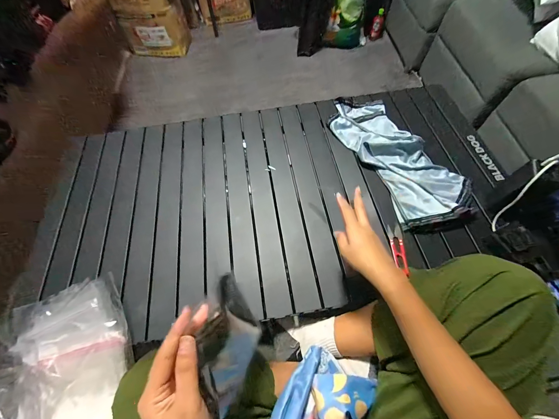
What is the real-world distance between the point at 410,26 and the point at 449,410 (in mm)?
1726

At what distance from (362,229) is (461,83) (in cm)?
115.6

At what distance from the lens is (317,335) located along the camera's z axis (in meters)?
0.491

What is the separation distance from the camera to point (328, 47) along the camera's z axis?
156.4cm

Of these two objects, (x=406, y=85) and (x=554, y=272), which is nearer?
(x=554, y=272)

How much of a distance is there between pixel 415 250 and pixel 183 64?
1958 mm

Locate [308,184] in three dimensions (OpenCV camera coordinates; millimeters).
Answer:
(74, -65, 620)

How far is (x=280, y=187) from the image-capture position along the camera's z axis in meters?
0.622

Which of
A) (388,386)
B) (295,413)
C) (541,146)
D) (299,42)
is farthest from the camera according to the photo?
(299,42)

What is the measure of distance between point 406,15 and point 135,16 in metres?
1.580

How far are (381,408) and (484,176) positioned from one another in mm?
572

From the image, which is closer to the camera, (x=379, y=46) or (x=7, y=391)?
(x=7, y=391)

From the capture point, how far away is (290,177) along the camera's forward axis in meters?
0.634

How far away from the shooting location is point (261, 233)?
556mm

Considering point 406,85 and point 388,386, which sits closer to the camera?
point 388,386

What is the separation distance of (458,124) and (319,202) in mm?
474

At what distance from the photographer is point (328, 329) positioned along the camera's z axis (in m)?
0.489

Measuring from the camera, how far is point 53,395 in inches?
17.26

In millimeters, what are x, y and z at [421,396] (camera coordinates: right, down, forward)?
(217, 285, 371)

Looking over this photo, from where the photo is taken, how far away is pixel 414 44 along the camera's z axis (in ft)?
4.445

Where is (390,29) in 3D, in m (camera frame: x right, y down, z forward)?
(0.680, -1.100, 1.485)

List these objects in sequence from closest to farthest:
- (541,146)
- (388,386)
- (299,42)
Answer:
(388,386), (541,146), (299,42)

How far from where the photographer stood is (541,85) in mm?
762
